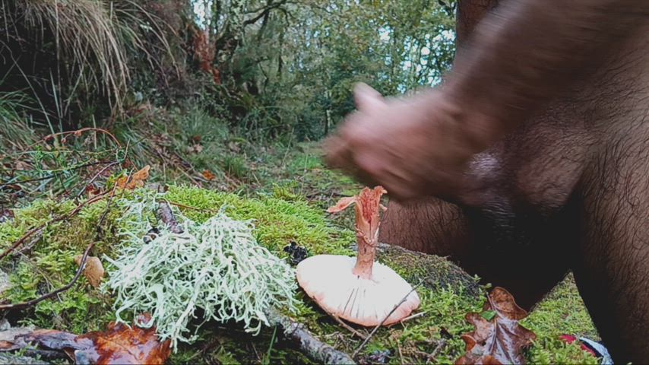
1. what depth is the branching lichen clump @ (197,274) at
36.1 centimeters.
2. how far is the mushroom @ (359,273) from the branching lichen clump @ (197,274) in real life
10.2 centimeters.
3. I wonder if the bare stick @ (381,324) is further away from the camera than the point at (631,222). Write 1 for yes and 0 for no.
0
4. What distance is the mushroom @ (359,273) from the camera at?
40.2 centimeters.
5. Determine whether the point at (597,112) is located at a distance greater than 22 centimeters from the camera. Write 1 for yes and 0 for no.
1
